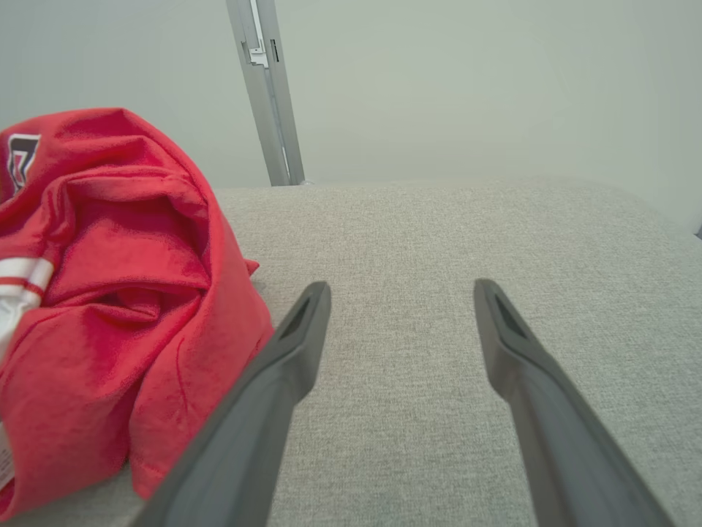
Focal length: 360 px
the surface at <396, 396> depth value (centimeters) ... 19
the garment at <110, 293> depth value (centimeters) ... 17
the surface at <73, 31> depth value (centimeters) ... 64
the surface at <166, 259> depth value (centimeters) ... 17
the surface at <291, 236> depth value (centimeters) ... 33
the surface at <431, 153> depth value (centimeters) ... 73
